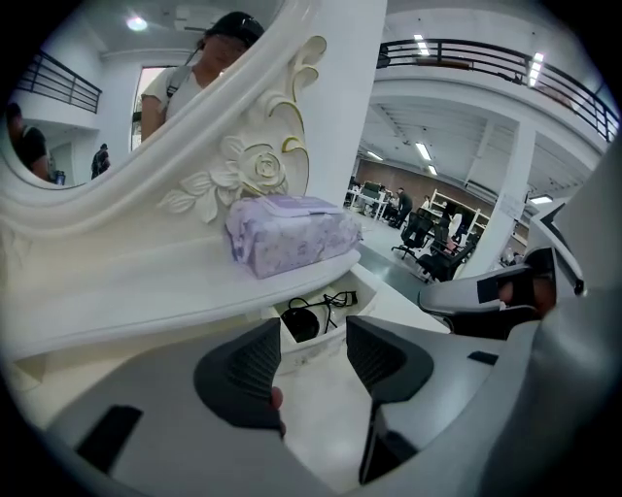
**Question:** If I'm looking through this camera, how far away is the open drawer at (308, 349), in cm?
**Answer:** 11.2

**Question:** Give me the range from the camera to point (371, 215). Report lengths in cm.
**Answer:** 481.3

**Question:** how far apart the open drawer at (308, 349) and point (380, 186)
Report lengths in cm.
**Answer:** 508.0

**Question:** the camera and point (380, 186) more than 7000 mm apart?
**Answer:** no

